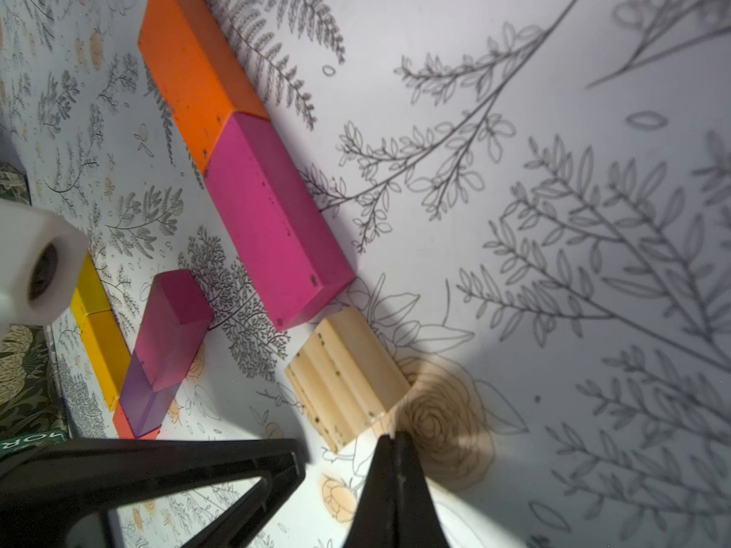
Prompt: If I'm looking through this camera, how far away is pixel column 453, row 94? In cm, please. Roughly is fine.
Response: Close to 7 cm.

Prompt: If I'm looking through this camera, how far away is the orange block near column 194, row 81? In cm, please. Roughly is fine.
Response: Close to 11 cm.

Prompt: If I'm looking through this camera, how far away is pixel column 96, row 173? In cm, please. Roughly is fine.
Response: Close to 22 cm.

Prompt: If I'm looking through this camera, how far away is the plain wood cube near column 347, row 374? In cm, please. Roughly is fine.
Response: Close to 9 cm.

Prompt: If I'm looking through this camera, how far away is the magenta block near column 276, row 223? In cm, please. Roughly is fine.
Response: Close to 9 cm.

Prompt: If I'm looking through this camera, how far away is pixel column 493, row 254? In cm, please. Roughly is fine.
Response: Close to 7 cm.

